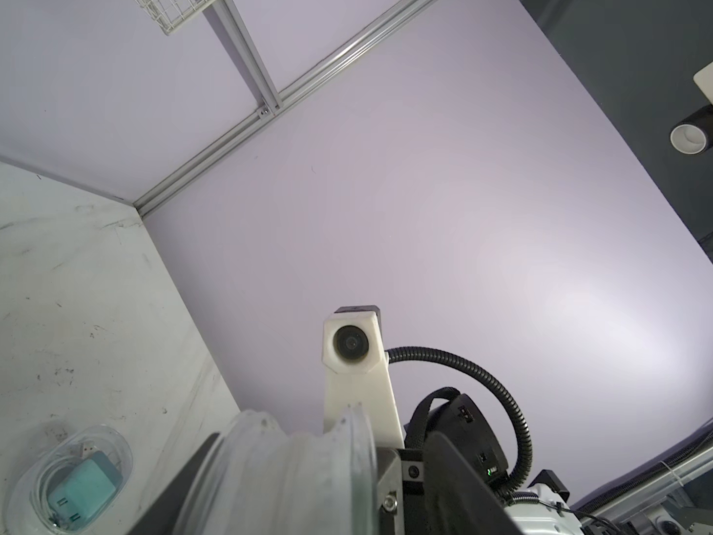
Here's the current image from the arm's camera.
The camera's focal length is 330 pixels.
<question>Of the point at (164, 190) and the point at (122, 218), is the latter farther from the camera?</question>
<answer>no</answer>
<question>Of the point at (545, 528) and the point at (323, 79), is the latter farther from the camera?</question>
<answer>yes</answer>
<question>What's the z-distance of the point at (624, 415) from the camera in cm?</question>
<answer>70.2cm</answer>
